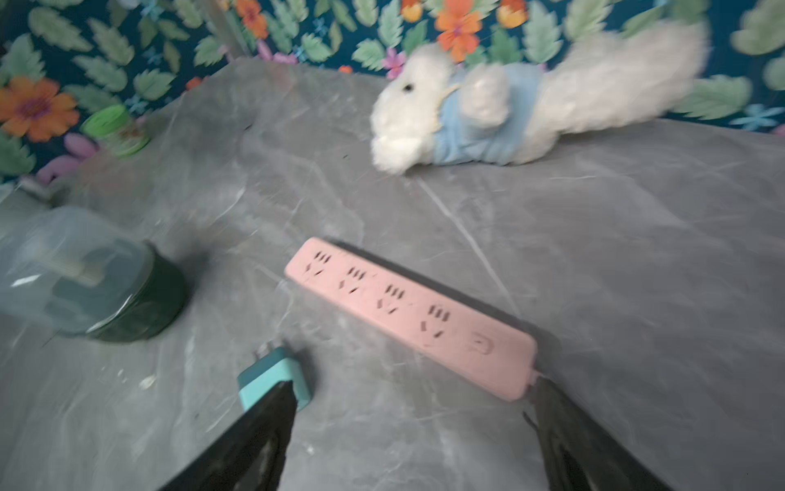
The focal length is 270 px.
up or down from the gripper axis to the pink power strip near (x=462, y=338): Down.
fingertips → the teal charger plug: 167 millimetres.
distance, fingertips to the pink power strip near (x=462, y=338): 122 millimetres.
